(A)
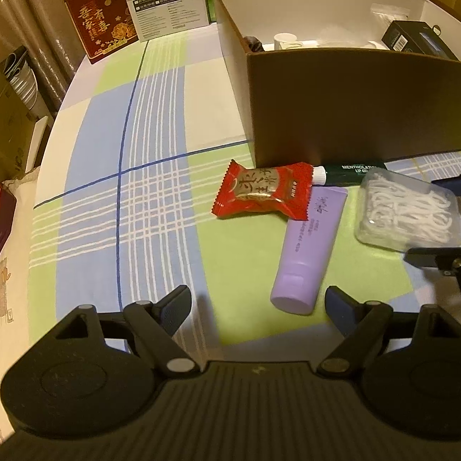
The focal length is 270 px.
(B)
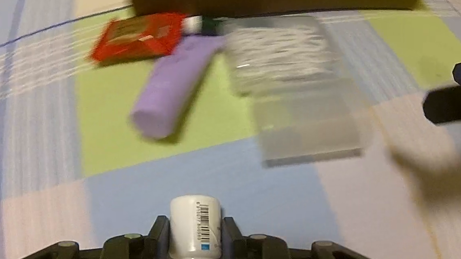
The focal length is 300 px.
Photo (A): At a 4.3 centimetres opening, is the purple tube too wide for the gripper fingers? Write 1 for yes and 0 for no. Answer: 0
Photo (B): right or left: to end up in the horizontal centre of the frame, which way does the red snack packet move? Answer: Right
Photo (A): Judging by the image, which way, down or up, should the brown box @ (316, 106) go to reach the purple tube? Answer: Down
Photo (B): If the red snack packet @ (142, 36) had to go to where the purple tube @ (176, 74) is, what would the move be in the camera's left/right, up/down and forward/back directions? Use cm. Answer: 2.6 centimetres to the right / 3.4 centimetres down / 1.2 centimetres back
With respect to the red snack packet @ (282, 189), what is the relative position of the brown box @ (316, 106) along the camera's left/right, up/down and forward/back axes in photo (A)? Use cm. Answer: 1.9 centimetres to the right / 4.8 centimetres up / 3.5 centimetres back
